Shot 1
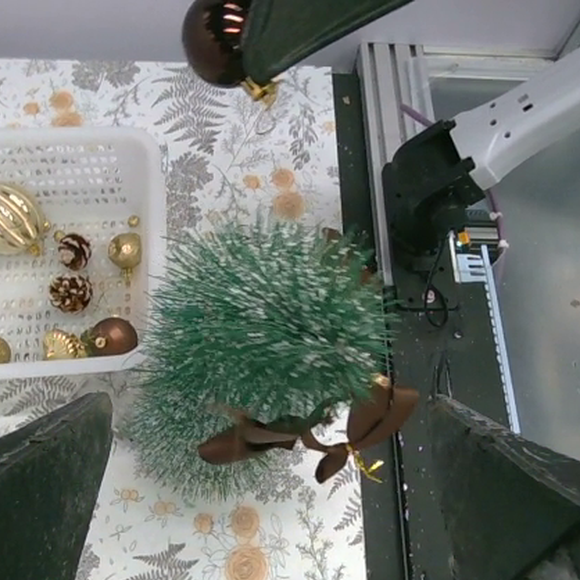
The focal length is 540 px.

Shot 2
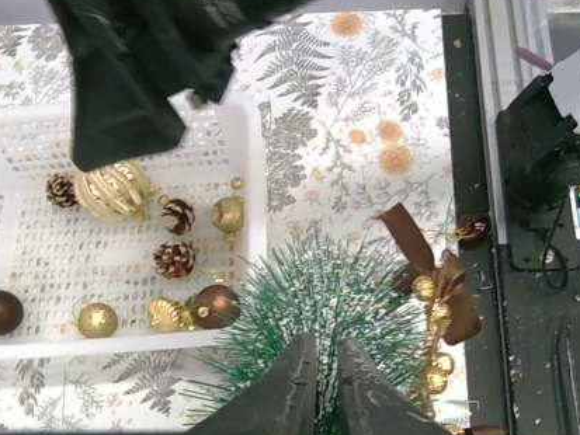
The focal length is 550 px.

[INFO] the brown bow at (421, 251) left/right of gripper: Right.
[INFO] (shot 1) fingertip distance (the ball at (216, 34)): 15 centimetres.
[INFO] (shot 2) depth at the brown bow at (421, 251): 37 centimetres.
